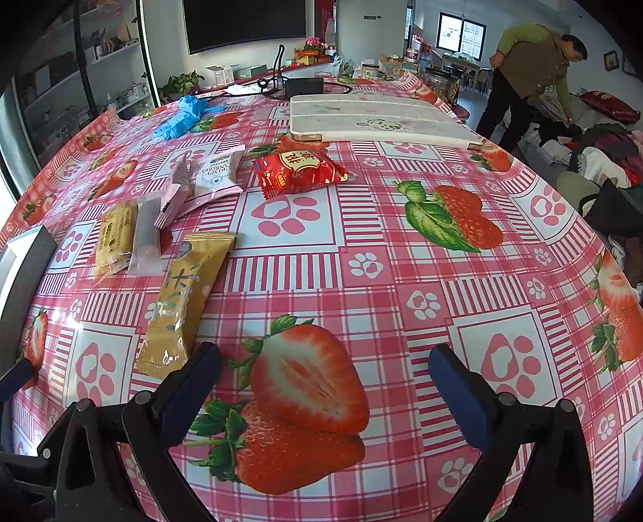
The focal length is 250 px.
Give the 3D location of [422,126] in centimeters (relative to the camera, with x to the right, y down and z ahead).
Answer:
(12.3, -18.5, 25.2)

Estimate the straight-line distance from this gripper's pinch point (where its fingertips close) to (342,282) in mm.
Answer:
34

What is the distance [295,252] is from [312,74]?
3.301 m

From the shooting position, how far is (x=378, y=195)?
0.179m

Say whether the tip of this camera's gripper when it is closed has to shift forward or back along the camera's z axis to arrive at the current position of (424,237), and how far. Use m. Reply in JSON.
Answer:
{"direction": "forward", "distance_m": 0.025}

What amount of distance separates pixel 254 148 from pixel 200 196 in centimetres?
10.1

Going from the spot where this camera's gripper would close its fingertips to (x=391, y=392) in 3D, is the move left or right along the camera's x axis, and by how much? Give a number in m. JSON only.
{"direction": "right", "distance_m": 0.030}

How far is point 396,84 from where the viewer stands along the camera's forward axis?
0.429m

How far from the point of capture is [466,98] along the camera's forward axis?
263.9 centimetres

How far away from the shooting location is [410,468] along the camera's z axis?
0.079 m

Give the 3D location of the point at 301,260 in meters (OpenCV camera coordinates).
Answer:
(-0.013, -0.008, 0.143)

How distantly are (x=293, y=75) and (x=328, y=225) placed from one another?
2.985 m

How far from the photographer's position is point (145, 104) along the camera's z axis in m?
1.049

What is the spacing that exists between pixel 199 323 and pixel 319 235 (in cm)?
8.9

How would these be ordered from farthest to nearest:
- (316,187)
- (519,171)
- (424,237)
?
(519,171), (316,187), (424,237)

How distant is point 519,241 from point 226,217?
229 millimetres

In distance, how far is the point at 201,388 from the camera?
0.272 feet

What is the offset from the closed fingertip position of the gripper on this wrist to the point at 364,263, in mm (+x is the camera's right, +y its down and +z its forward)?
(22, -43, 13)

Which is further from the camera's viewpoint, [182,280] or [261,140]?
[261,140]

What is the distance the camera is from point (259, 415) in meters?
0.094

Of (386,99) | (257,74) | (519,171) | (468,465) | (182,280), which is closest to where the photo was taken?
(468,465)

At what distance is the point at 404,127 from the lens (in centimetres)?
24.5

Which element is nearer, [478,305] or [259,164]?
[478,305]

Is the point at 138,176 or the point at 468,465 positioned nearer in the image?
the point at 468,465

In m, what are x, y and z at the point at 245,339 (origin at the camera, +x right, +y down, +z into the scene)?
(-0.039, 0.032, 0.115)

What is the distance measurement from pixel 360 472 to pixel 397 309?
0.083m

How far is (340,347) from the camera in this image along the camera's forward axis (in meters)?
0.114
